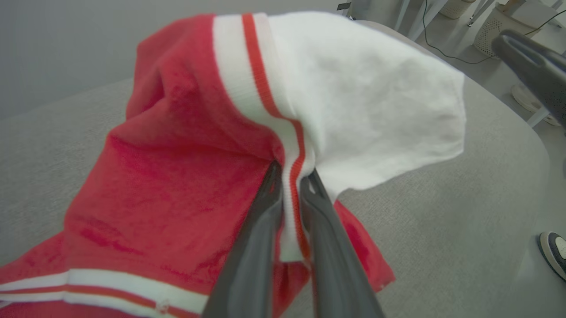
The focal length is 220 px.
How far is the surface at (445, 212) away from the surface at (427, 216)?
3.1 centimeters.

How far is the surface at (493, 127) away from the surface at (503, 298)?
30.9 centimeters.

How far is the surface at (399, 258) away from the surface at (472, 202)?
15.1 centimeters.

I want to know how far the surface at (493, 127) is from the camera.
38.6 centimeters.

which one is more distant the surface at (503, 298) or the surface at (472, 202)
The surface at (472, 202).

